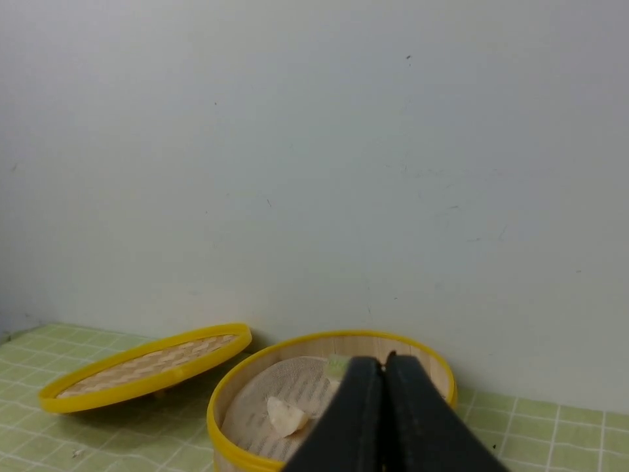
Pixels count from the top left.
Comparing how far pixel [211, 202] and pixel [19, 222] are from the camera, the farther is pixel [19, 222].
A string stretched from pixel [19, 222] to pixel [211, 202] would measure 41.3 centimeters.
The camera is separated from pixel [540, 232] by 60.8 centimeters.
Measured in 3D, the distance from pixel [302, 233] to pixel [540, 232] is 29.5 centimeters.
